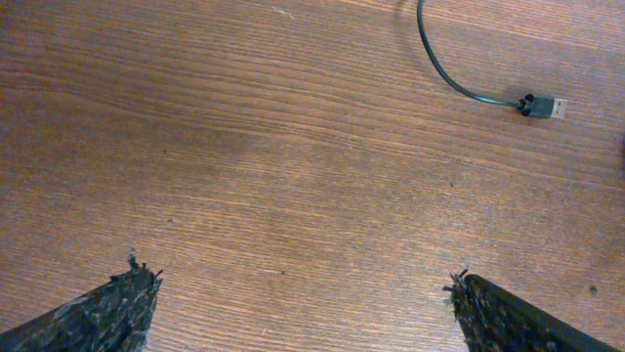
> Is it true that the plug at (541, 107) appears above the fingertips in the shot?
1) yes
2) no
1
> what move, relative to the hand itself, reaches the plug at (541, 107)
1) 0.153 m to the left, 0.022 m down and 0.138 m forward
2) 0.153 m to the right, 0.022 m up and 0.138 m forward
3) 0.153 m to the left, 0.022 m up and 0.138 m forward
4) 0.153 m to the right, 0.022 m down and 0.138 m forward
2
